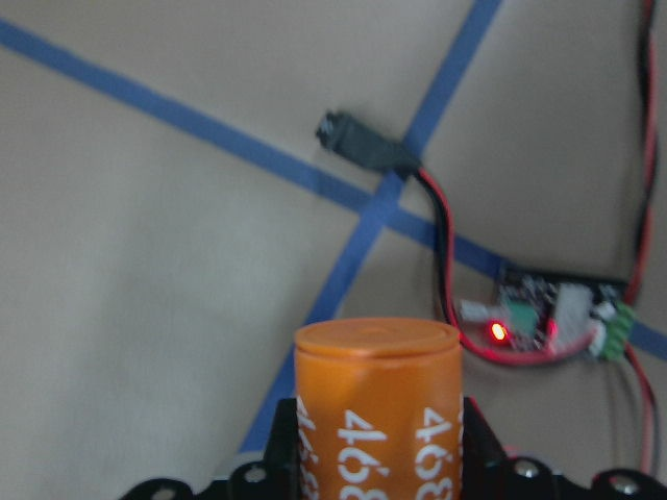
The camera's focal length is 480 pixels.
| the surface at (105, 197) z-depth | 205 millimetres |
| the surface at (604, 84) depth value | 197 millimetres |
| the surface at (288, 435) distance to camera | 131 millimetres |
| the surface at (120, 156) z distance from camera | 204 millimetres |
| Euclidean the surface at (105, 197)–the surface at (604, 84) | 213 millimetres |
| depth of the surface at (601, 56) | 196 millimetres |
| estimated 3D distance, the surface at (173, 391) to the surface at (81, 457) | 54 millimetres |
